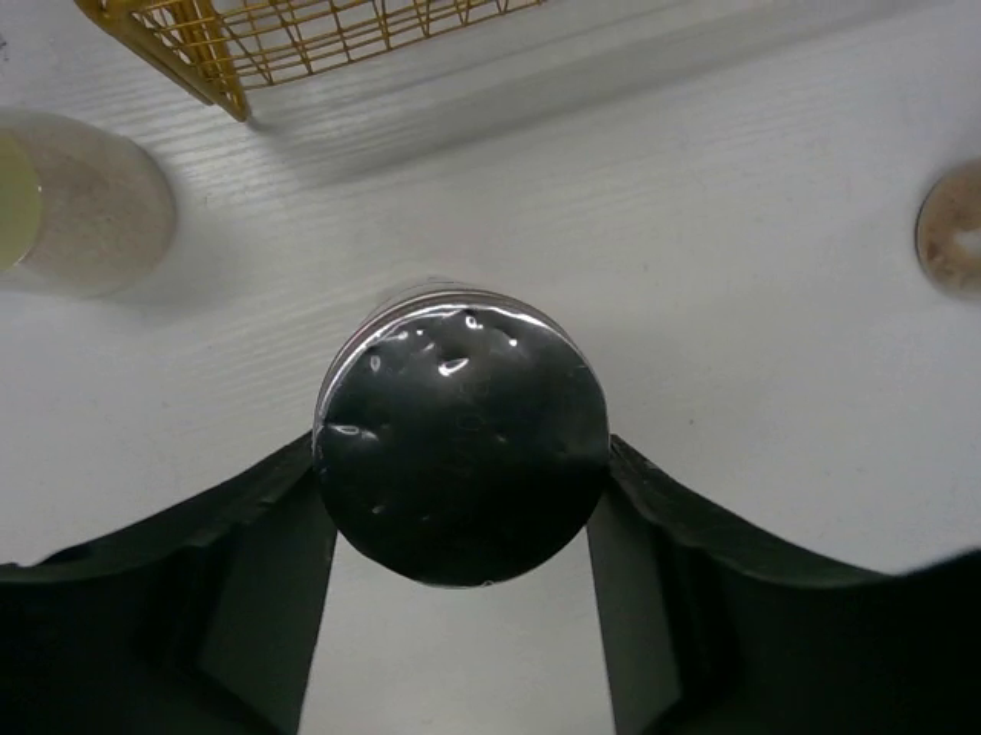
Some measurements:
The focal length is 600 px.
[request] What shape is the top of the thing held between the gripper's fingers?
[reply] Round, like a disc
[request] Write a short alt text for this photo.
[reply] A gripper holds an object over a pale surface, with a few other items near the edges.
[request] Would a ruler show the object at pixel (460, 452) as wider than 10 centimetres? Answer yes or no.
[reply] No
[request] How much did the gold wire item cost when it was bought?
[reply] The photo can't show what the gold wire item cost.
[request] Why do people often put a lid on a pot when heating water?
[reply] A lid traps heat and steam, so the water boils sooner.
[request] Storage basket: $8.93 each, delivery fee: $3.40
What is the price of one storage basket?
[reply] One storage basket costs $8.93.
